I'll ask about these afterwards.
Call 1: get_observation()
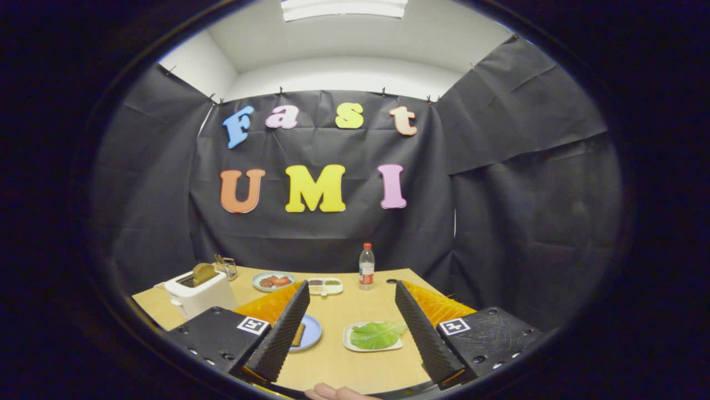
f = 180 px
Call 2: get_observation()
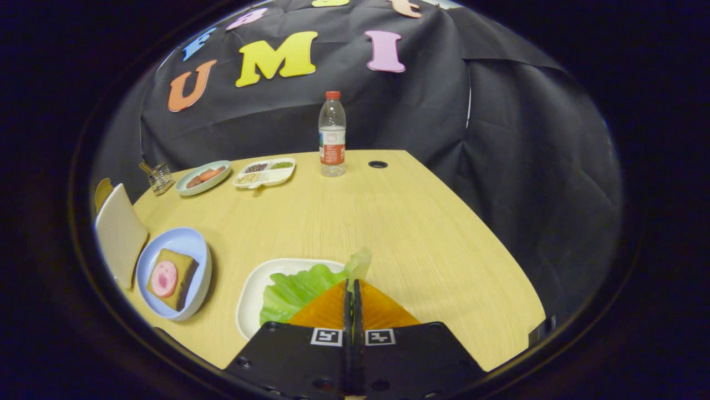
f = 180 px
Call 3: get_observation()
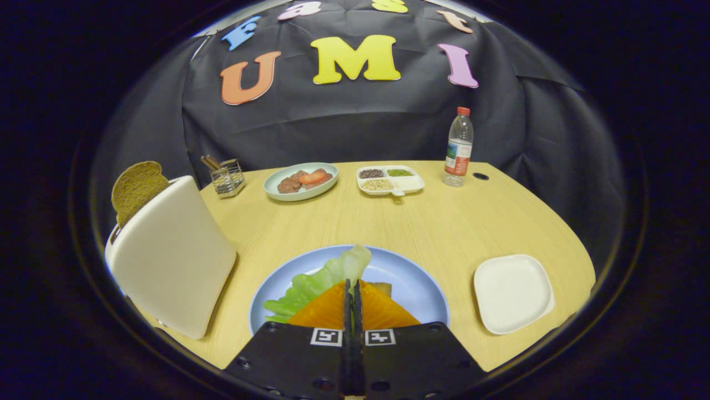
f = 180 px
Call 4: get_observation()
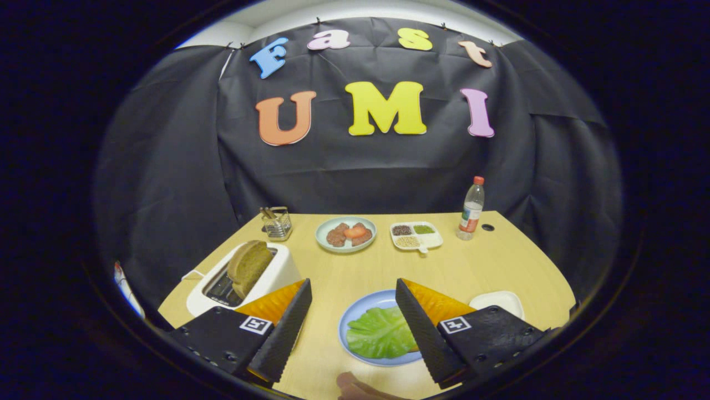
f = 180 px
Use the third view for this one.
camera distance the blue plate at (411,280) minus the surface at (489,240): -6.3 centimeters
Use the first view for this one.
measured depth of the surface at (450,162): 107.4 centimeters
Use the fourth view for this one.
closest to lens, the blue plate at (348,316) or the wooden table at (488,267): the blue plate
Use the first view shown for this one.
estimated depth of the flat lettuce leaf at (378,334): 33.8 centimeters
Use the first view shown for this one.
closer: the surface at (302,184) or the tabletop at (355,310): the tabletop at (355,310)
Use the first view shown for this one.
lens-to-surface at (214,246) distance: 82.4 centimeters
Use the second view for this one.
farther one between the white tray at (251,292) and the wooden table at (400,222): the wooden table
